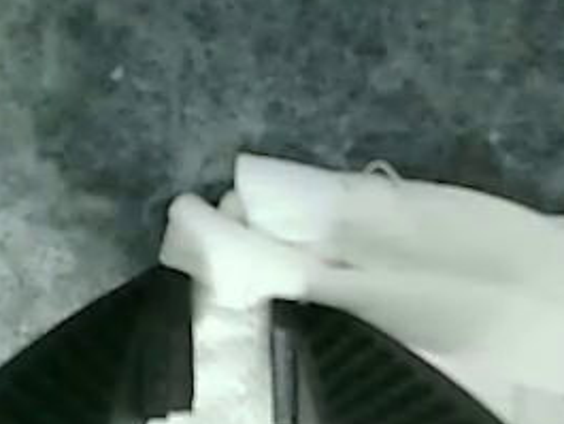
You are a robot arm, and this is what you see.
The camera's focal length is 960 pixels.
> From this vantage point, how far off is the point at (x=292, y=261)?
I'd estimate 0.132 m.
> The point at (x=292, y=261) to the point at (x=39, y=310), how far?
Roughly 0.048 m in a straight line.
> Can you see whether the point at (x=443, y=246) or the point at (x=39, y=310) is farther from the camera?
The point at (x=39, y=310) lies farther out.
